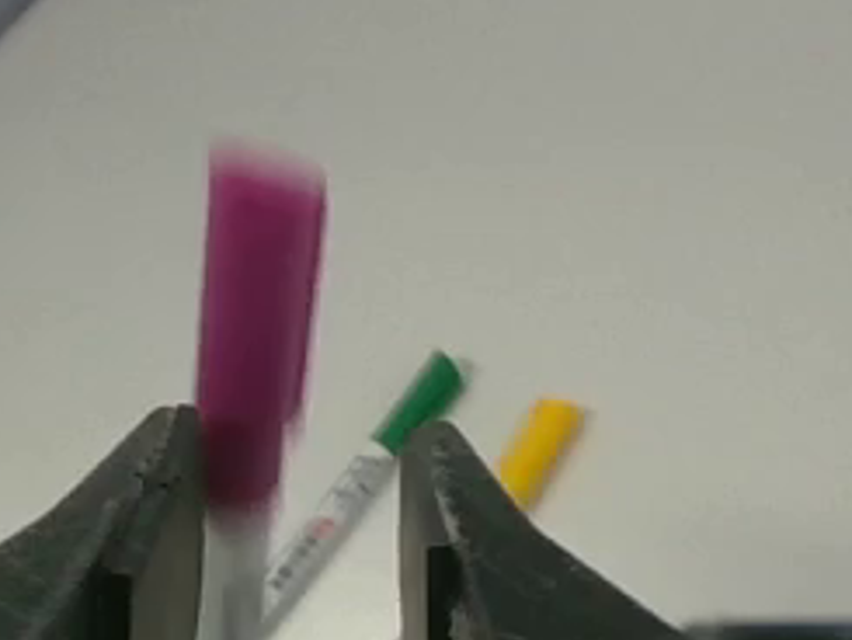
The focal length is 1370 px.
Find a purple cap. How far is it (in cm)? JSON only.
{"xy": [269, 210], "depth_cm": 14.0}
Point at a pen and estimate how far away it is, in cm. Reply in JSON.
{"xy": [530, 460], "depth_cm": 43.9}
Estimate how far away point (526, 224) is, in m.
0.527
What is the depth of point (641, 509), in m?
0.417
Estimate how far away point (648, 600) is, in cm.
39.5
